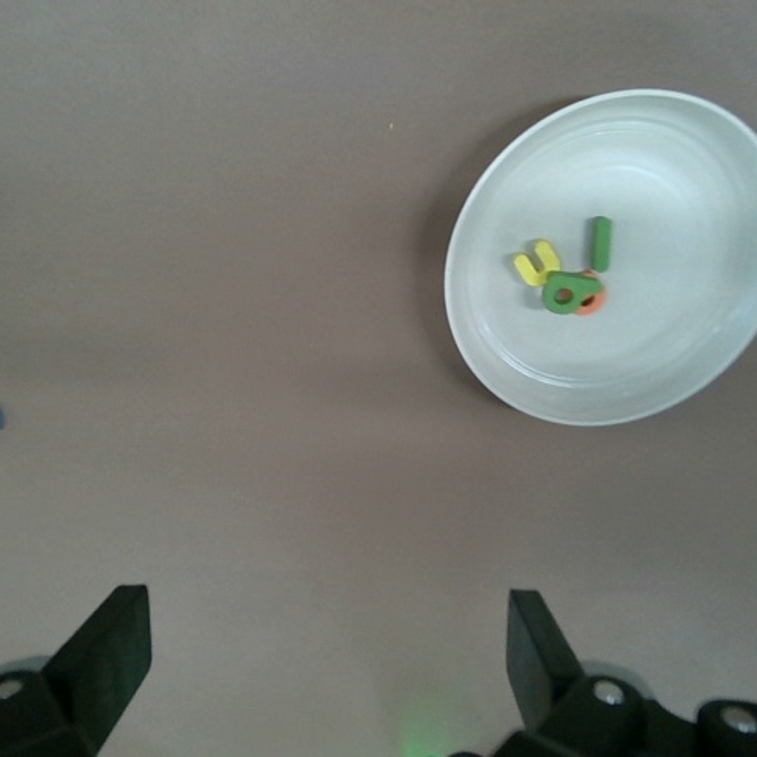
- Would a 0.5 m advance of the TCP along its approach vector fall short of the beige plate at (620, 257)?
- Nope
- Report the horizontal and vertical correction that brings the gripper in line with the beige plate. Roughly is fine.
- Right 0.16 m; up 0.11 m
